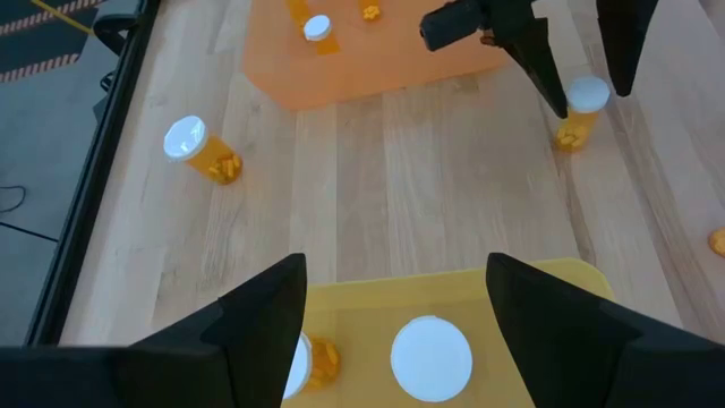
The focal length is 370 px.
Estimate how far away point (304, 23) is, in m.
0.418
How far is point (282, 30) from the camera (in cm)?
41.4
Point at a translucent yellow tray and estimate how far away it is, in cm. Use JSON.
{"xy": [358, 312], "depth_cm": 29.2}
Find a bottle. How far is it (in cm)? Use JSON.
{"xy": [587, 94], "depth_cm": 24.2}
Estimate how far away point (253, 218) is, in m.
0.357
